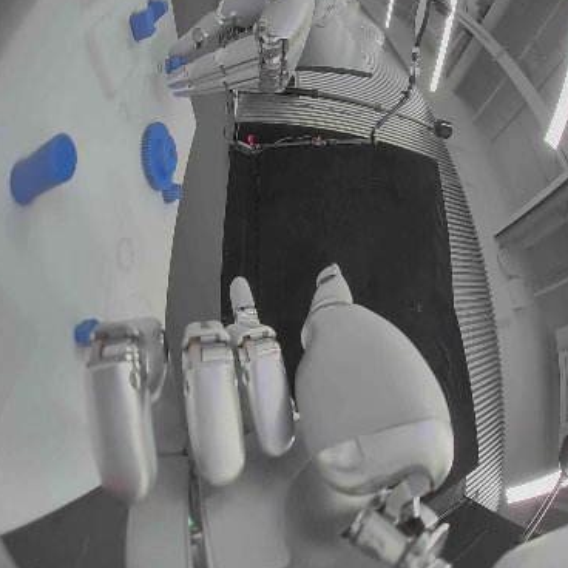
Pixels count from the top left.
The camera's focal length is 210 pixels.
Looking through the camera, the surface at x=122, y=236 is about 155 millimeters away.
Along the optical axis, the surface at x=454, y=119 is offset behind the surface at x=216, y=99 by 1134 millimeters.
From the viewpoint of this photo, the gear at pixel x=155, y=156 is 184 millimeters away.
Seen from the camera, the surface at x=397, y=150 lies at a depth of 1137 millimeters.
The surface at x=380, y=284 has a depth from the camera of 1055 millimeters.
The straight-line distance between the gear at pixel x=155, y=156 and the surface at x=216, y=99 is 402 millimeters.
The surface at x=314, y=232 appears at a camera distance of 1064 millimeters.
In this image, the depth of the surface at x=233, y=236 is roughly 1044 millimeters.
